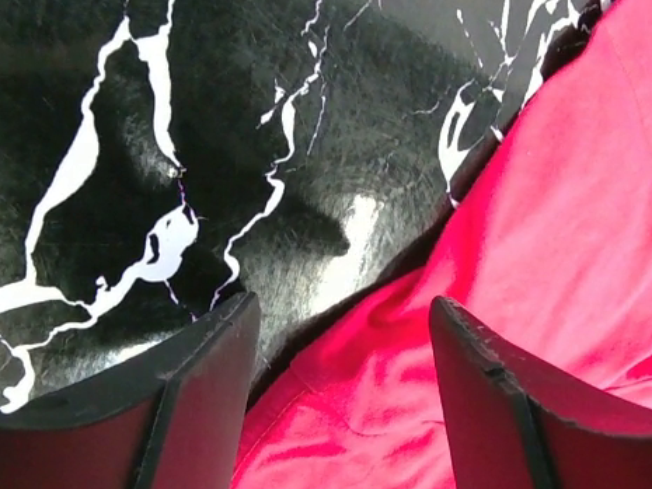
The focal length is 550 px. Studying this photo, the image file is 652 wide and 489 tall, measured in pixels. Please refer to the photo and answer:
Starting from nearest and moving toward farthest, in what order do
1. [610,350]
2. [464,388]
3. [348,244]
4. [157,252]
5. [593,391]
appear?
[593,391], [464,388], [157,252], [348,244], [610,350]

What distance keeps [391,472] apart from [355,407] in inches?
2.08

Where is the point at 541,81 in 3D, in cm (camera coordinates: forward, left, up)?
(17.1, -6.9, 5.2)

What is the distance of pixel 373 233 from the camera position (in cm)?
16.4

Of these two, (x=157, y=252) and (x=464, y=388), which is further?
(x=157, y=252)

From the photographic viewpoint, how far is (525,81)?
6.62 inches

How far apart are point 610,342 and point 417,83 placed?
0.523 ft

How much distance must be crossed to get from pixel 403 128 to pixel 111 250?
3.30 inches

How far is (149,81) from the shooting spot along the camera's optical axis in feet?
0.395

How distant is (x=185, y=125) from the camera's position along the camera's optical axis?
0.128 metres

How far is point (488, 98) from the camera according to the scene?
16.5 cm

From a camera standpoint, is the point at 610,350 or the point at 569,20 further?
the point at 610,350

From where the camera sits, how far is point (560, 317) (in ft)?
0.708

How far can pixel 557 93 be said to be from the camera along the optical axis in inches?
6.74

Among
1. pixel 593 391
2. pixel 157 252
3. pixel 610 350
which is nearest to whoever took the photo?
pixel 593 391

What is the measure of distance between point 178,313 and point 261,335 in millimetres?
26

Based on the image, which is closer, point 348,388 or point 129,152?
point 129,152

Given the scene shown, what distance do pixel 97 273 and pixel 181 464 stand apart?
0.195 ft

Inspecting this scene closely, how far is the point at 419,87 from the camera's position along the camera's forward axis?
15.2 cm

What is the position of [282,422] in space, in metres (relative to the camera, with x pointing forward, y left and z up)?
(0.163, 0.013, -0.053)

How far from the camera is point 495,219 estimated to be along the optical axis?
17.3 cm

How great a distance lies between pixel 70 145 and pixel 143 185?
1.8 cm

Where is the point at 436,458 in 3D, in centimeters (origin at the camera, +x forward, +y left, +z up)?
(21.4, -4.4, -8.5)
